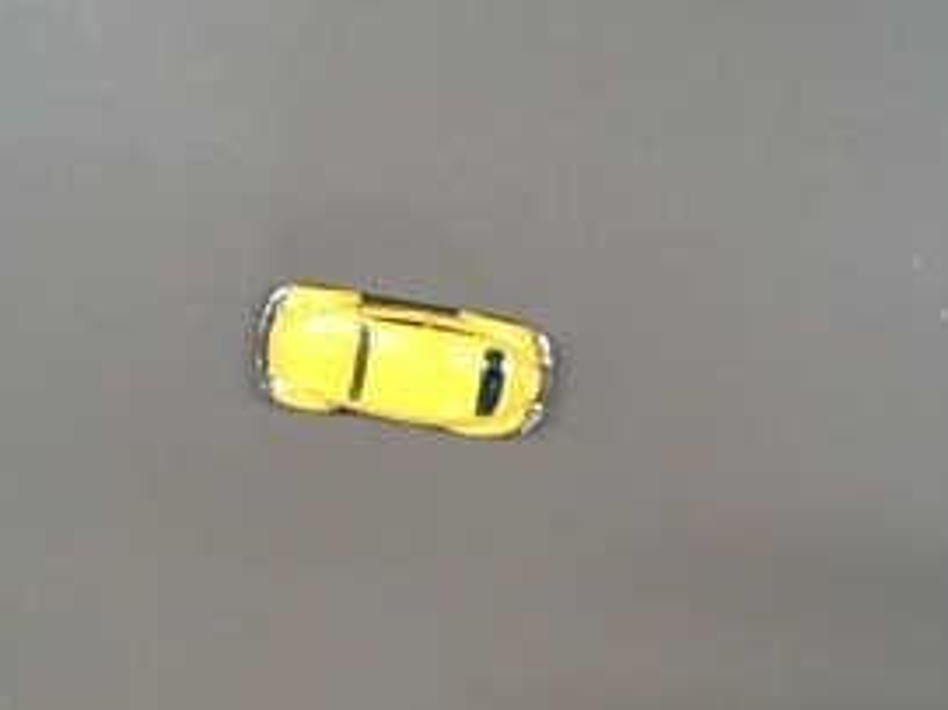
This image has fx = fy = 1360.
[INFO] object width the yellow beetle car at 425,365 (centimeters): 4.2
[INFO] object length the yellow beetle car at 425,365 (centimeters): 11.0
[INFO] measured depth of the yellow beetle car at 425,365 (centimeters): 50.2
